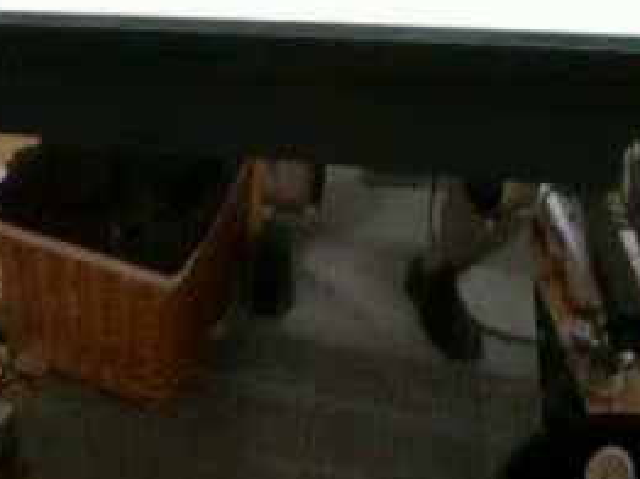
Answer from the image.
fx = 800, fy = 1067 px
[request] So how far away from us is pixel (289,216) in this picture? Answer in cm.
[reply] 155.3
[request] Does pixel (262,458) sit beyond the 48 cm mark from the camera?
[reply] yep
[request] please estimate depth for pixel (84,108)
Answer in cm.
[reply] 31.0
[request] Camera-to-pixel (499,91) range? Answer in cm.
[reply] 27.6
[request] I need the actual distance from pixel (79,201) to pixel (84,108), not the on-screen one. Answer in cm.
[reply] 93.6
